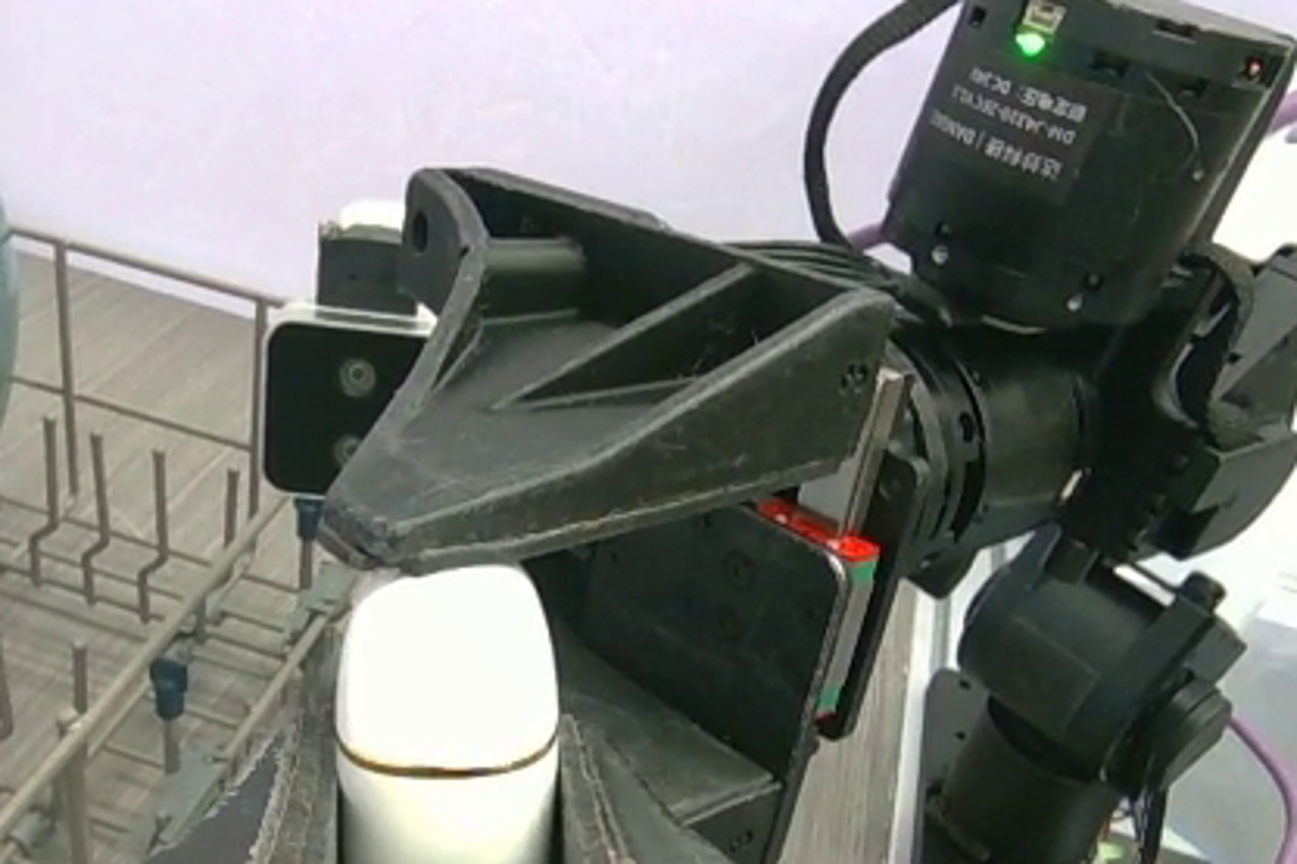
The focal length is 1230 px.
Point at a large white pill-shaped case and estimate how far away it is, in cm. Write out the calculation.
Position in the image: (450, 662)
Edge pixels: (341, 778), (556, 778)
Span in the image = 556 - 341 = 215 px
Actual span ≈ 2.1 cm
Depth = focal length · actual span / span in the image = 1230 · 2.1 / 215 = 12.0 cm
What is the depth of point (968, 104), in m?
0.223
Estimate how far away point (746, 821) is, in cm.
18.8
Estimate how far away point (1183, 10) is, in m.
0.210
